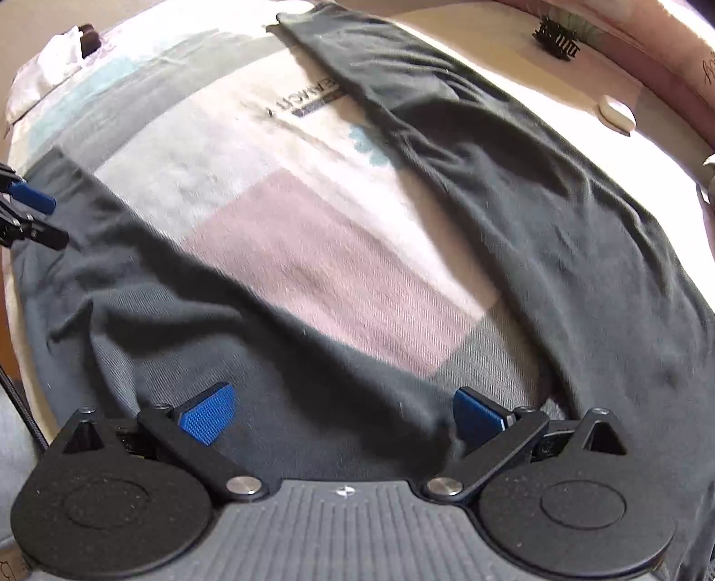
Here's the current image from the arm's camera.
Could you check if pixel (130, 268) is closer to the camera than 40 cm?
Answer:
yes
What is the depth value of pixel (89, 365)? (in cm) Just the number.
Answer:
16.6
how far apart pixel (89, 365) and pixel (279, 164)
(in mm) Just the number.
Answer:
196
